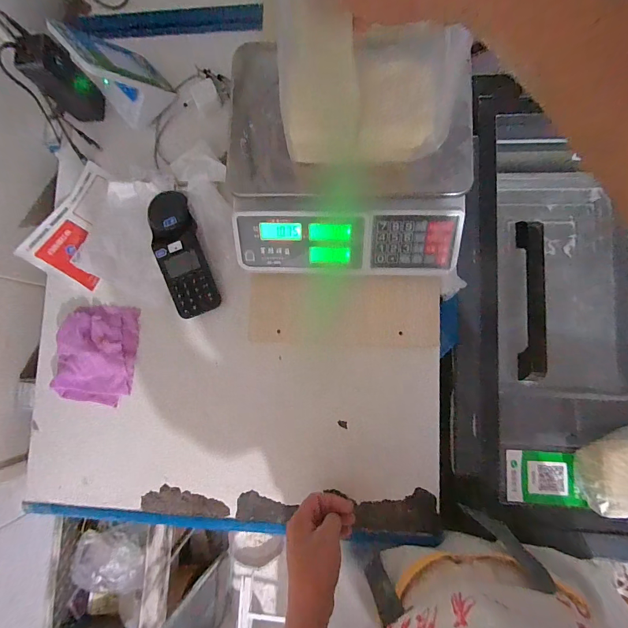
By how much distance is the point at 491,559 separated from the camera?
408 millimetres

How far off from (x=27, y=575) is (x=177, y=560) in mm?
697

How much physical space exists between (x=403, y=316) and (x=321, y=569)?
0.348m

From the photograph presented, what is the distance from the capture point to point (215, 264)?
555mm

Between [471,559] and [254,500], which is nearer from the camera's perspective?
[471,559]

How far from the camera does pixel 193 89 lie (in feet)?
1.962

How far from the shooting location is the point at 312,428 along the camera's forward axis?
0.547m

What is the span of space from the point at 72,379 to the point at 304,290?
0.416 metres

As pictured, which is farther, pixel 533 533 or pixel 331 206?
pixel 533 533

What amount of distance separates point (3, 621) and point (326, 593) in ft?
2.212

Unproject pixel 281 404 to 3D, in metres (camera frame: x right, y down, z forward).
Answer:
(-0.053, 0.146, 0.550)

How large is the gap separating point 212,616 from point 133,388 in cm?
114.3

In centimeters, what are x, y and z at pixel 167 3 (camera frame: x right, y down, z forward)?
(-30.4, -64.2, 70.5)

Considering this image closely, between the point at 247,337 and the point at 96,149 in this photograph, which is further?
the point at 96,149

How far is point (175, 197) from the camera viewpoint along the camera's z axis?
1.890 ft

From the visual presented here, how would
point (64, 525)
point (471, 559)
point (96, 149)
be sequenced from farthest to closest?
1. point (64, 525)
2. point (96, 149)
3. point (471, 559)

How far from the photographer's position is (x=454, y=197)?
1.494 ft

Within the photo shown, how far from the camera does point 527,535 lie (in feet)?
1.743

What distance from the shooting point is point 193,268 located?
55.7 centimetres

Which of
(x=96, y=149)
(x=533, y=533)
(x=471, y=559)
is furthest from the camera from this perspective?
(x=96, y=149)

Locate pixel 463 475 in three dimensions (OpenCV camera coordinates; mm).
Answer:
(245, 264, 557)

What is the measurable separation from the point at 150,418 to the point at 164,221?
332 millimetres

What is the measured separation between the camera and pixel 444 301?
1.873 ft
